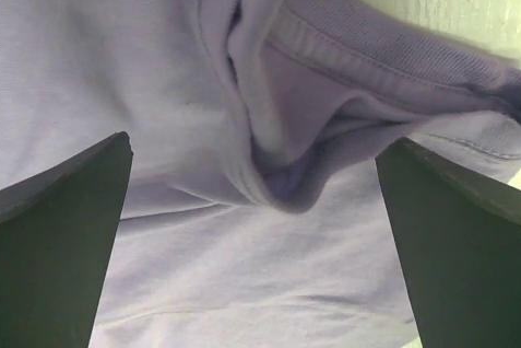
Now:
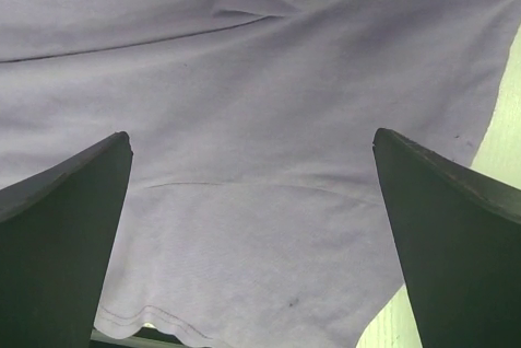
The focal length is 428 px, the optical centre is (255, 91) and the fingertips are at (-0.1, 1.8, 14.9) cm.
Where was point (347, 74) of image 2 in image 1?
[330, 223]
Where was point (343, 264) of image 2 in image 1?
out of view
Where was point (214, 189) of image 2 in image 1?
[200, 313]
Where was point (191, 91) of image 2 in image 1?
[161, 246]
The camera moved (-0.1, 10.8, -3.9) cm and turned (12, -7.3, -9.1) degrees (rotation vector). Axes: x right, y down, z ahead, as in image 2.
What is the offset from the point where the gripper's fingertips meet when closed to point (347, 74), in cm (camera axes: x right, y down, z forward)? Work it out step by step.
Match in image 1: (330, 223)
Lens distortion: small
With the camera's turn undone = (330, 223) rotated by (-12, 7.3, 9.1) degrees = (365, 352)
Parallax in y = 352 - 74 = 278 px
Pixels from centre = 352 - 91 = 261 px
Depth = (focal length × move down - pixels from centre × move ahead) / parallax = (428 × 10.8 - 261 × (-3.9)) / 278 = (4622.4 - (-1017.9)) / 278 = 5640.3 / 278 = 20.3 cm
Right of the camera = (x - centre x) × depth / focal length = (347 - 255) × 20.3 / 428 = 4.4 cm
Down from the camera = (y - centre y) × depth / focal length = (74 - 91) × 20.3 / 428 = -0.8 cm
Offset = (right, down, depth) - fingertips = (4.4, -0.8, 20.3) - (-0.1, 1.8, 14.9) = (4.5, -2.6, 5.4) cm
Is that point where the fingertips would close? no
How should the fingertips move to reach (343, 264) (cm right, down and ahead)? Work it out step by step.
Match in image 1: out of view, so can't triangulate
Depth ≈ 24.5 cm
Right of the camera = (x - centre x) × depth / focal length = (343 - 255) × 24.5 / 428 = 5.0 cm
Down from the camera = (y - centre y) × depth / focal length = (264 - 91) × 24.5 / 428 = 9.9 cm
Offset = (right, down, depth) - fingertips = (5.0, 9.9, 24.5) - (-0.1, 1.8, 14.9) = (5.1, 8.1, 9.6) cm
Is that point where the fingertips would close? no
